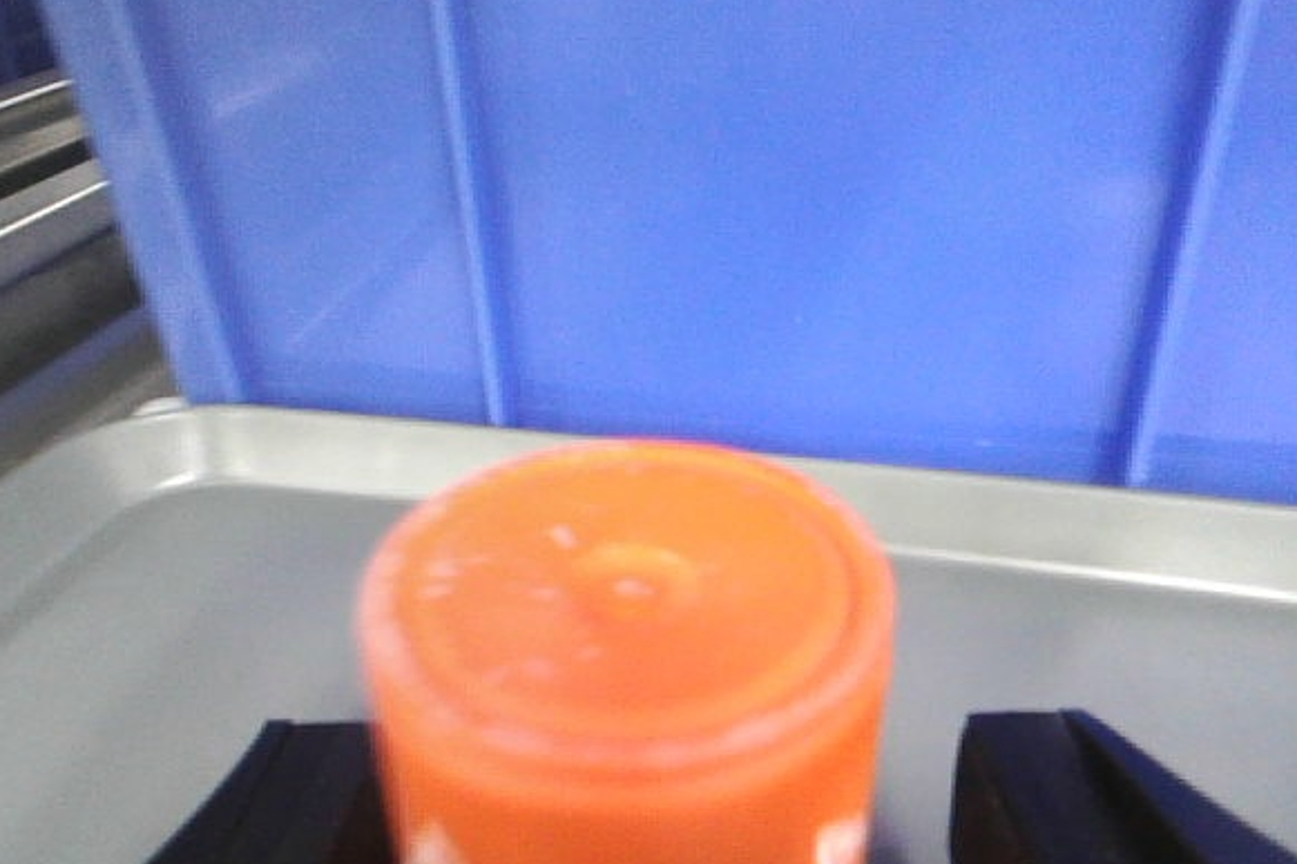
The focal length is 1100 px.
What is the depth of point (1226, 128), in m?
0.197
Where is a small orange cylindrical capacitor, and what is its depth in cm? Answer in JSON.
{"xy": [626, 726], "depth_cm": 8.1}
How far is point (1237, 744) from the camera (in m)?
0.190
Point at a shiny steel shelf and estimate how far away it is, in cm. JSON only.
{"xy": [1130, 635], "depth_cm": 21.3}
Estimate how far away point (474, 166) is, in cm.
23.0
